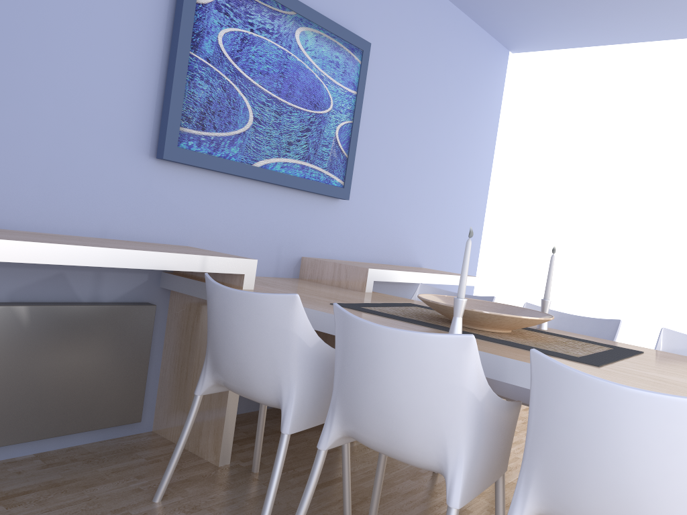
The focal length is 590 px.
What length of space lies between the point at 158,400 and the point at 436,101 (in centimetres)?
272

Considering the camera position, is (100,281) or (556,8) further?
(556,8)

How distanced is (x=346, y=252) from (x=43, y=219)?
1799 millimetres

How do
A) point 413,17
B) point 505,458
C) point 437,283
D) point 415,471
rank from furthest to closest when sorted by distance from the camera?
1. point 413,17
2. point 437,283
3. point 415,471
4. point 505,458

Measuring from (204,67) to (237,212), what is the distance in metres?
0.69

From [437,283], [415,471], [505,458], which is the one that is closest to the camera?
[505,458]

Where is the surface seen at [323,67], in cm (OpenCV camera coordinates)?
(-10, -100, 311)

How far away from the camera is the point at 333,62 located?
317 centimetres

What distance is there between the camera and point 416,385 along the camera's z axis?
4.82 ft

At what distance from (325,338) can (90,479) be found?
1.35 metres

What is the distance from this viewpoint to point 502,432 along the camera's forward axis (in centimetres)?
161

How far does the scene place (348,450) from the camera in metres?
2.06

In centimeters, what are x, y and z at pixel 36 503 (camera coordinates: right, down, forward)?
(-98, 79, 190)

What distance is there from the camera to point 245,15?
2.67m

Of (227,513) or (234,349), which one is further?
(227,513)

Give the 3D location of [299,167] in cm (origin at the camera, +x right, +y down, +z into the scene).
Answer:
(-23, -46, 307)

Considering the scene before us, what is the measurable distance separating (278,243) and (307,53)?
3.21ft

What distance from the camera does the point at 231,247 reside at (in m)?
2.88

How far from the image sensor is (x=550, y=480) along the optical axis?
1294 millimetres

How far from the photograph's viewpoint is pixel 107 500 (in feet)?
6.50

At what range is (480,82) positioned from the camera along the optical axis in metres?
4.61

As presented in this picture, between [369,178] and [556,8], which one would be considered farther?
[556,8]

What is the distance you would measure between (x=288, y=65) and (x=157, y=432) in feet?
5.99
